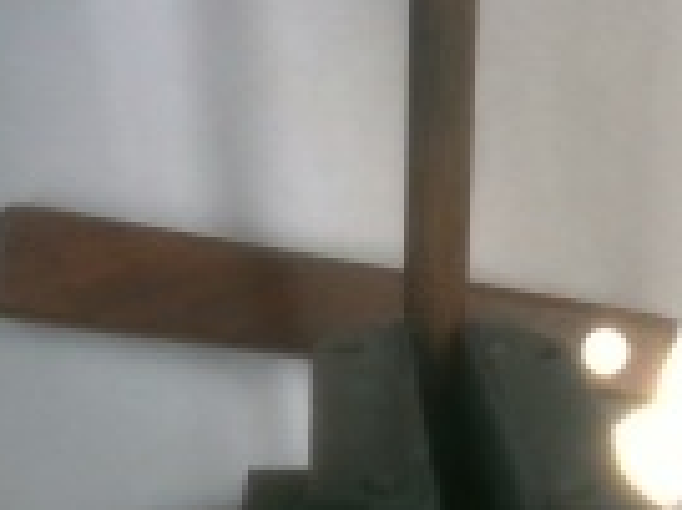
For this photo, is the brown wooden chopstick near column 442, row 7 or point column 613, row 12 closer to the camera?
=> brown wooden chopstick near column 442, row 7
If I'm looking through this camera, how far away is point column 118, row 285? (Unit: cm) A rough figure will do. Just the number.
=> 15
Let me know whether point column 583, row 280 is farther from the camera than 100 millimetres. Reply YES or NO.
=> YES
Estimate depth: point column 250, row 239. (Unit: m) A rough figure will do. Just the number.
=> 0.17
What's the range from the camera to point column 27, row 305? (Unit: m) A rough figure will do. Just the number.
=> 0.15
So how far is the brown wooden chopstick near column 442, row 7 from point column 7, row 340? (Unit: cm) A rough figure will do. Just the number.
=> 10
